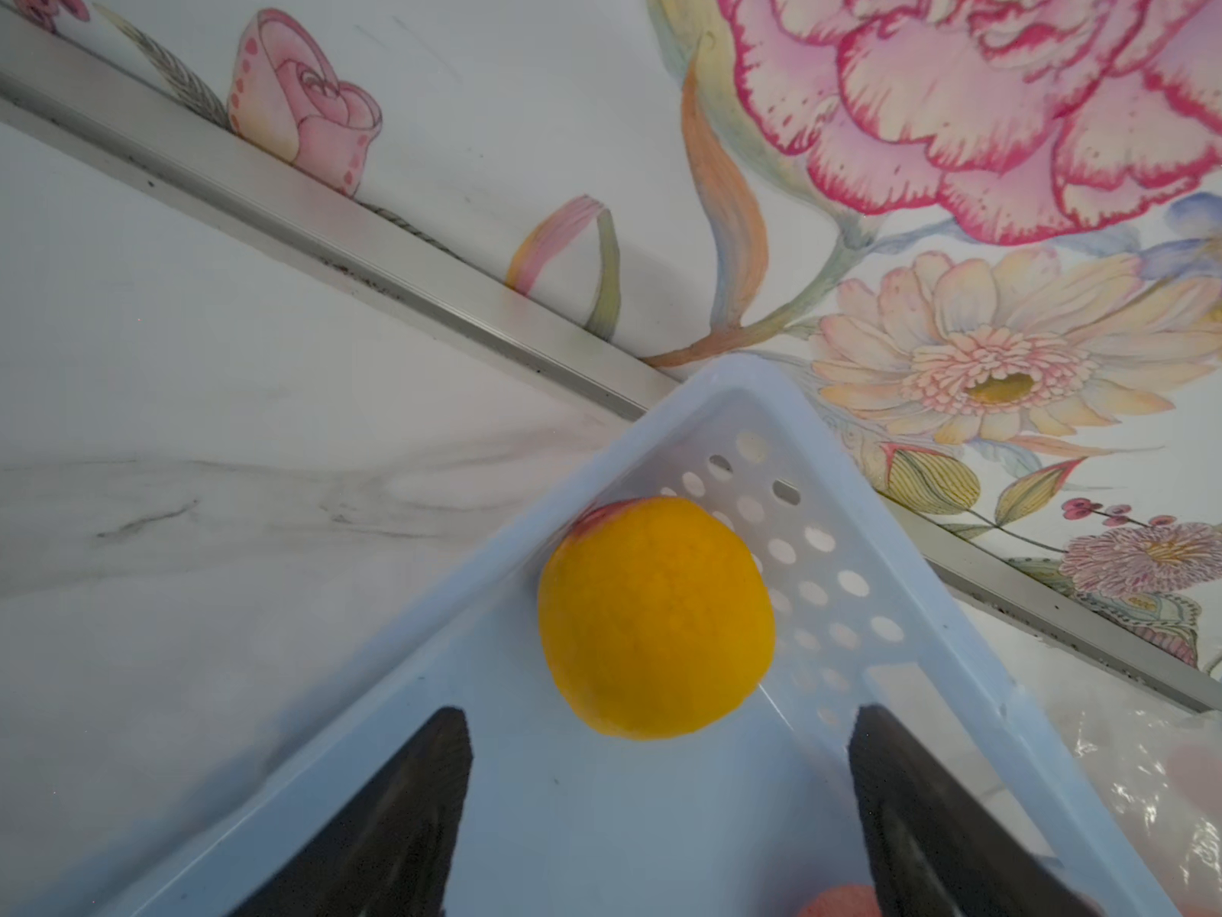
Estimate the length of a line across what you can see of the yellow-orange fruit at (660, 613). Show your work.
True size ≈ 5.9 cm
Edges: (543, 653), (762, 580)
Size in pixels = √((762 - 543)² + (653 - 580)²) = 231 px
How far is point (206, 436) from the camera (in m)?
0.141
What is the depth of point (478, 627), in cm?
15.0
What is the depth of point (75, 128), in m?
0.169
